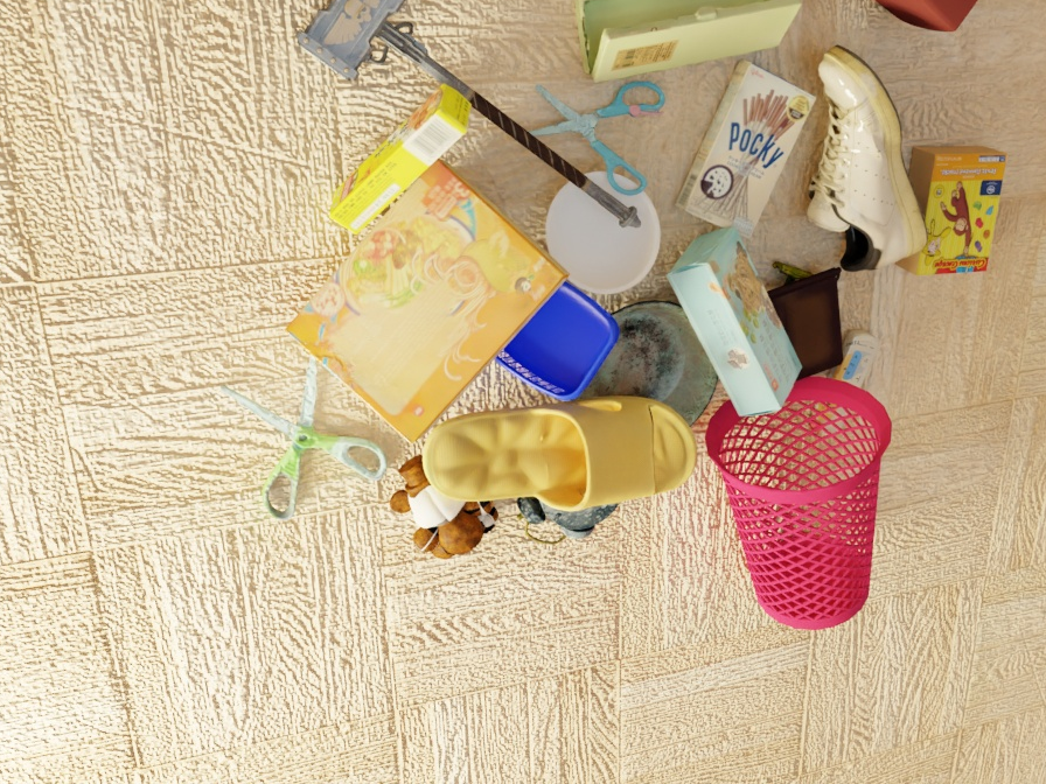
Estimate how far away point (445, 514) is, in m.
0.995
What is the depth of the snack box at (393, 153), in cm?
87.0
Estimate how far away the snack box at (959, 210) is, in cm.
112.1
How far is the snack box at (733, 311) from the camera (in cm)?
104.1
